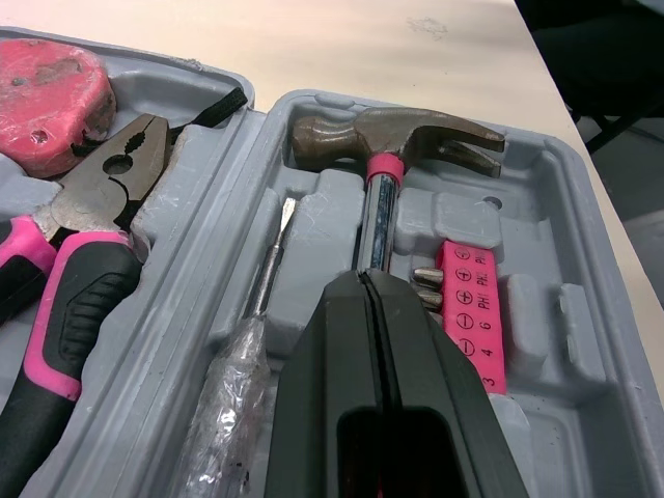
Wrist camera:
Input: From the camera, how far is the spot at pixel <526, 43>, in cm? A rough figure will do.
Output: 25 centimetres
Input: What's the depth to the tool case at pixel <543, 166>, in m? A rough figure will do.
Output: 0.16 metres
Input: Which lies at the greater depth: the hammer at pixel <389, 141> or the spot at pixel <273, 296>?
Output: The hammer at pixel <389, 141>
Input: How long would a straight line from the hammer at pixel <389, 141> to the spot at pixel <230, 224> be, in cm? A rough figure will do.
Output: 6 centimetres
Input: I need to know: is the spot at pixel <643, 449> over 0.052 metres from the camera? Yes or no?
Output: Yes
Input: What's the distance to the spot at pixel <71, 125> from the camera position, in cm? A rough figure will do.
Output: 14 centimetres
